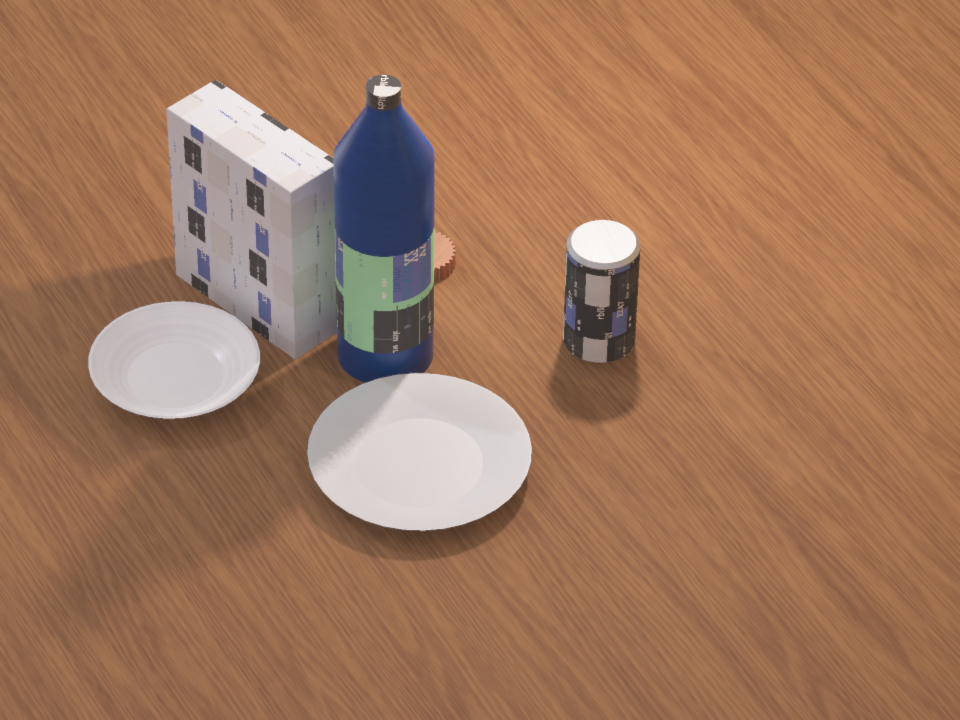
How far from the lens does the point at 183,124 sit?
325.3cm

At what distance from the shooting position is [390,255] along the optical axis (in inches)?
125.42

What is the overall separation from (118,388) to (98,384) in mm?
23

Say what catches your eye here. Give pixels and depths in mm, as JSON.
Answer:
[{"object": "can", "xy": [601, 291], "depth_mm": 3252}, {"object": "bottle", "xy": [384, 239], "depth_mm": 3173}]

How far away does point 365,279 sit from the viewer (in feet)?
10.53

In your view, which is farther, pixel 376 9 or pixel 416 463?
pixel 376 9

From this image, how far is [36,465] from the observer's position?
3.21 m

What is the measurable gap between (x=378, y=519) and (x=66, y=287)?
0.43 m

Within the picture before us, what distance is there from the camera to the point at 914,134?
3562 millimetres

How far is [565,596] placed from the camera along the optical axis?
3105 millimetres

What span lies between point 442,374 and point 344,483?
174 mm

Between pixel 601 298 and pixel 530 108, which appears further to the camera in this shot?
pixel 530 108

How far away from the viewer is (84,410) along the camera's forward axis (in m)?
3.26

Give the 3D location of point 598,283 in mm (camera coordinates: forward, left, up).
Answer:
(3245, -105, 68)

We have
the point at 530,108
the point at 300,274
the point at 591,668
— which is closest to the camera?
the point at 591,668

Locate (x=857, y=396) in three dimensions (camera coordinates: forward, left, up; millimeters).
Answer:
(3290, -340, -33)

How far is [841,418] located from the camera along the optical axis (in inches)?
128.68

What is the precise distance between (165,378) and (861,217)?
2.256 feet
